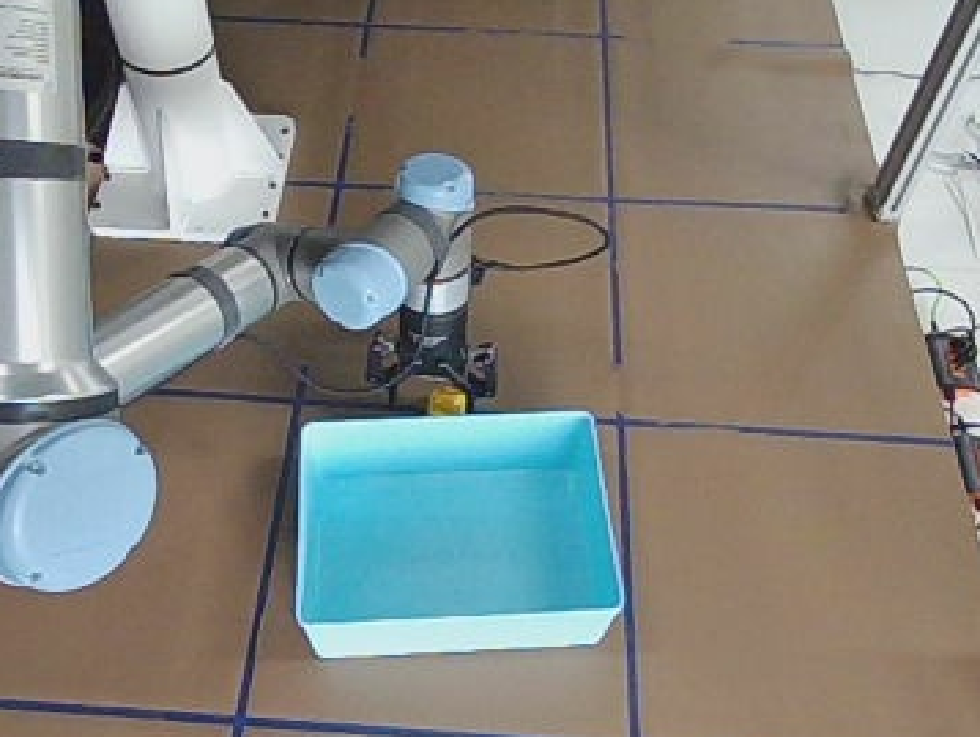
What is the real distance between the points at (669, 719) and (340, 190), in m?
0.878
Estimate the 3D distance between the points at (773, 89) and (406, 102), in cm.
58.9
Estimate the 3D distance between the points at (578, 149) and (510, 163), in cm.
11.1
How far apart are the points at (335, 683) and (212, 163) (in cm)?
76.7
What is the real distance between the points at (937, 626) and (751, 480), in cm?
24.8
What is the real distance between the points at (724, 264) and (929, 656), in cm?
58.4
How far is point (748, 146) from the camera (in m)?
1.534
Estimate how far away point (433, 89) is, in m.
1.623
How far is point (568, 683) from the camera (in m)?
1.046
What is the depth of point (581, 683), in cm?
104.7
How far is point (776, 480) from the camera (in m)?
1.192
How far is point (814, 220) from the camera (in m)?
1.445
